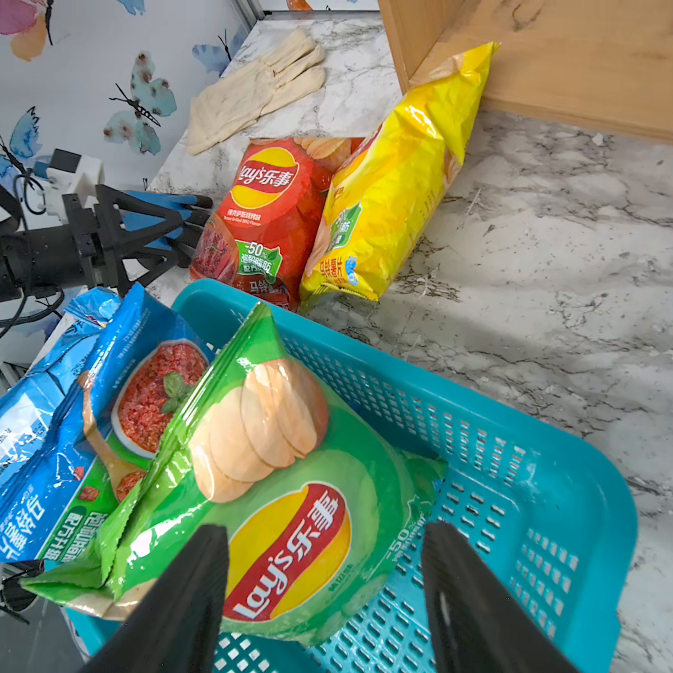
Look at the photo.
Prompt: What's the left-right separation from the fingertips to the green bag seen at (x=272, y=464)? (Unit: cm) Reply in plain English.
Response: Centering the tool tip on the green bag calls for a sideways translation of 2.0 cm to the left.

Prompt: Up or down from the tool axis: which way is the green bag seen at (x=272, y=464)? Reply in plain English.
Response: For pointing at the green bag seen at (x=272, y=464), the required vertical shift in gripper coordinates is down.

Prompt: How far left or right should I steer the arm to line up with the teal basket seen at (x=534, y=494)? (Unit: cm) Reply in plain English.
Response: Measured left/right from the fingertips, the teal basket sits 14.2 cm to the right.

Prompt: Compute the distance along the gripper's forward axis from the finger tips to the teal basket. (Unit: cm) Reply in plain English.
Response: Looking down the gripper's axis, the fingertips are behind the teal basket by 11.5 cm.

